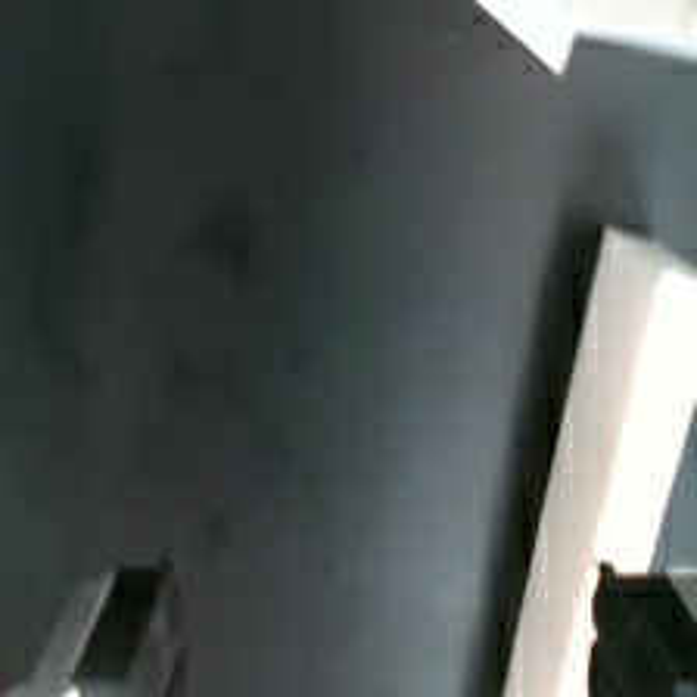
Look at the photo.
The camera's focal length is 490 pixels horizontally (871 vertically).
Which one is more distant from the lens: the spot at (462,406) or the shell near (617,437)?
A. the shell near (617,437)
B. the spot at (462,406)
B

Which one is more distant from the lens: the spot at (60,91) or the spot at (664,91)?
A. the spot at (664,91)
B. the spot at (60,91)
A

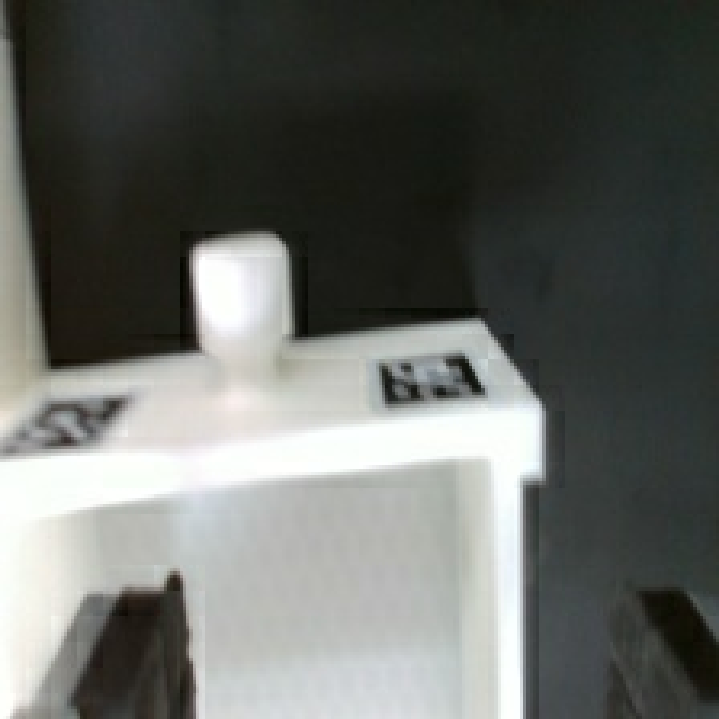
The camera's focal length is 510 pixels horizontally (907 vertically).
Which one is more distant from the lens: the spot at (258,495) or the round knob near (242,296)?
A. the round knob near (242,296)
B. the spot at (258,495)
B

